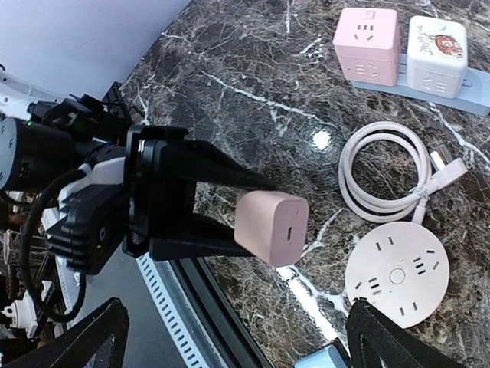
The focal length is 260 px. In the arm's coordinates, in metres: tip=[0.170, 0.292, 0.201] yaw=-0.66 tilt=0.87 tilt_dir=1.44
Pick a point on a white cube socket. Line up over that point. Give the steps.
White cube socket: pixel (438, 45)
Where the gripper would land: (334, 276)
Offset right in the image ≈ 0.140 m
Offset up in the image ≈ 0.182 m
Image right, in the arm's axes = (cos(yaw), sin(yaw)) = (cos(-0.66), sin(-0.66)) = (0.790, -0.613)
Image up, in the arm's axes = (-sin(yaw), cos(yaw)) = (0.613, 0.790)
Move = offset right · image right + offset up · image up = 0.140 · (0.790, -0.613) + 0.182 · (0.613, 0.790) = (0.222, 0.058) m
Goal = tip + move = (0.170, 0.292) + (0.222, 0.058) = (0.392, 0.350) m
Distance to move = √(0.222² + 0.058²) = 0.229 m
Lined up before the move (within 0.02 m)? 0.229 ≥ 0.02, so no
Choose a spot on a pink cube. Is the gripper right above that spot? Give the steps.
Pink cube: pixel (366, 38)
Where the gripper would land: (334, 276)
Offset right in the image ≈ 0.075 m
Offset up in the image ≈ 0.208 m
Image right, in the arm's axes = (cos(yaw), sin(yaw)) = (cos(-0.66), sin(-0.66)) = (0.790, -0.613)
Image up, in the arm's axes = (-sin(yaw), cos(yaw)) = (0.613, 0.790)
Move = offset right · image right + offset up · image up = 0.075 · (0.790, -0.613) + 0.208 · (0.613, 0.790) = (0.187, 0.118) m
Goal = tip + move = (0.170, 0.292) + (0.187, 0.118) = (0.357, 0.410) m
Distance to move = √(0.187² + 0.118²) = 0.221 m
Lined up (within 0.02 m)? 0.221 ≥ 0.02, so no
